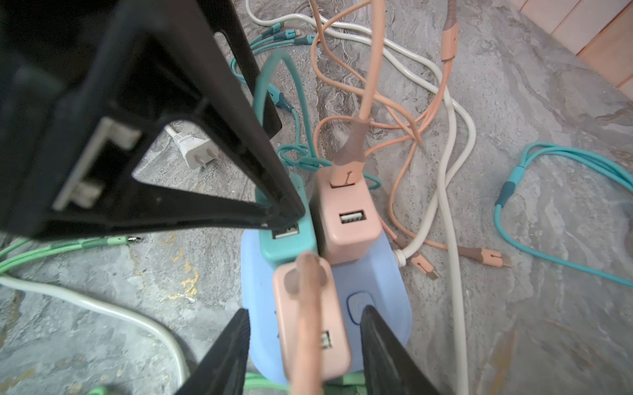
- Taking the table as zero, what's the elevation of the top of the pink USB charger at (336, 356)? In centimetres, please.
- The top of the pink USB charger at (336, 356) is 7.8 centimeters above the table.
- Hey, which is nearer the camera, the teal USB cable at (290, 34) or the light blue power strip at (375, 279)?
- In the comparison between the teal USB cable at (290, 34) and the light blue power strip at (375, 279), the closer to the camera is the light blue power strip.
